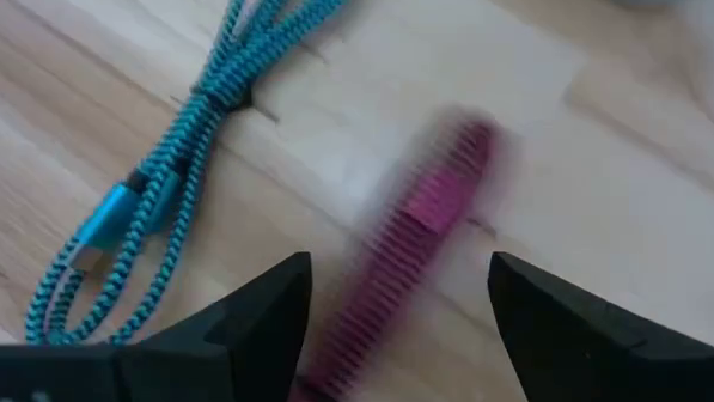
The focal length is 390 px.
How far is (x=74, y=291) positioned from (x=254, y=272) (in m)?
0.049

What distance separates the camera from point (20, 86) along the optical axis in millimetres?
127

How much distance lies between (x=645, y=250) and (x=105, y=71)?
0.592 ft

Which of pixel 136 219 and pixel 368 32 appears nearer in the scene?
pixel 136 219

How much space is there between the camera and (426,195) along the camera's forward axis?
116mm

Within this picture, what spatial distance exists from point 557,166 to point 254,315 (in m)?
0.103

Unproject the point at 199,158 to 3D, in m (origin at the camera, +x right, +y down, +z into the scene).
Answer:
(-0.046, -0.012, 0.115)

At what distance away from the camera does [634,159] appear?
0.403ft

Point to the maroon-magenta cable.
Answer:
(423, 225)

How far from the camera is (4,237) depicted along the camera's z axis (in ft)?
0.379

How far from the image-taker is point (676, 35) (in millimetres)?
134

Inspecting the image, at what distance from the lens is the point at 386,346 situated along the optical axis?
10.9 centimetres

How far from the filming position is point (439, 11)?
0.443 ft

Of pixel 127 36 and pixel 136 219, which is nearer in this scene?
pixel 136 219

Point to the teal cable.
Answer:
(175, 165)

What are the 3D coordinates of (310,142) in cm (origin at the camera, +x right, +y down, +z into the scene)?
(-1.5, -1.8, 12.3)

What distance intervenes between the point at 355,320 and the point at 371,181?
42mm

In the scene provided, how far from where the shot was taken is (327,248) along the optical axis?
0.116 meters
